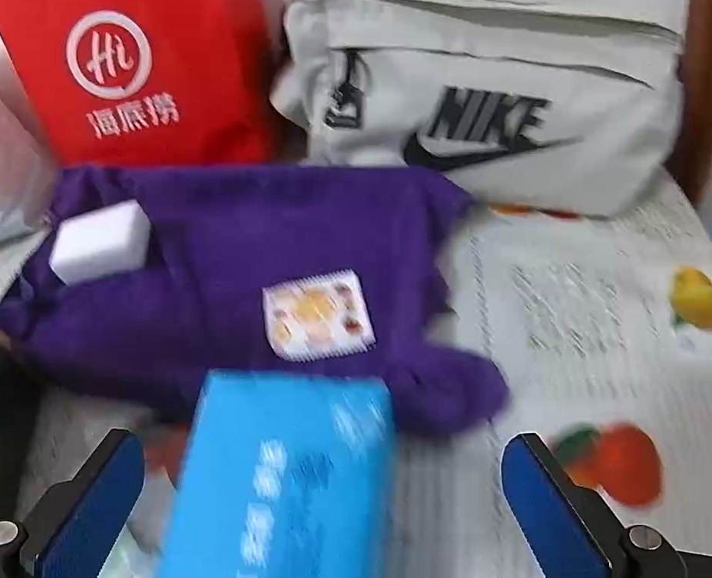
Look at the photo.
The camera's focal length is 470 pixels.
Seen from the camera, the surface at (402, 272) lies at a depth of 0.306 m.
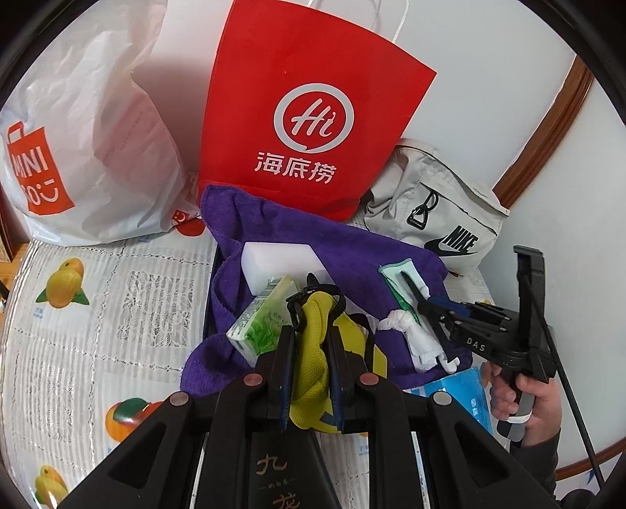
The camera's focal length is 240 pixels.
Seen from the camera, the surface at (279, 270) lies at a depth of 0.233 m.
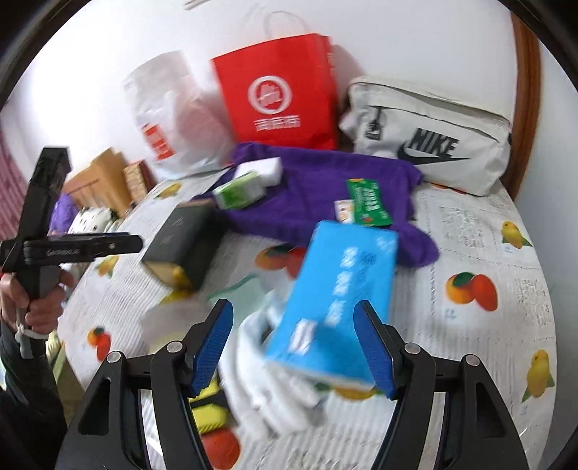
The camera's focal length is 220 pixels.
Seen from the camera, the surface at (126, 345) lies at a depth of 0.226 m.
